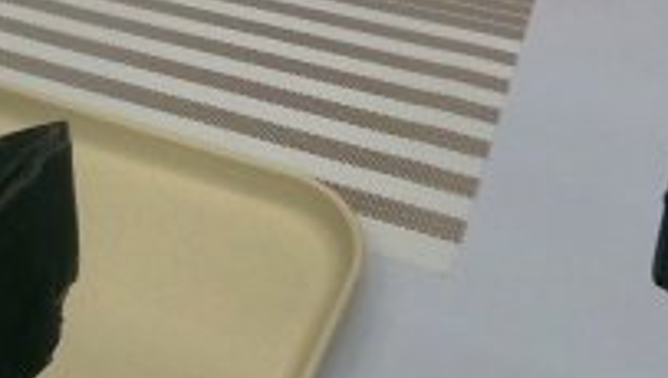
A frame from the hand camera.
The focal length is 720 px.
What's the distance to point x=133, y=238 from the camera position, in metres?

0.225 metres

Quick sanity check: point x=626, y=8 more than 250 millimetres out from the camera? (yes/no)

yes

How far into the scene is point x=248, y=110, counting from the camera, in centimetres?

28.1 centimetres

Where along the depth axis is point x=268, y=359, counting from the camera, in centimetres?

19.7 centimetres

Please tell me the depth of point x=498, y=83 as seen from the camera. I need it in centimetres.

30.5 centimetres

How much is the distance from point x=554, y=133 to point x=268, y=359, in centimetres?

15.0 centimetres

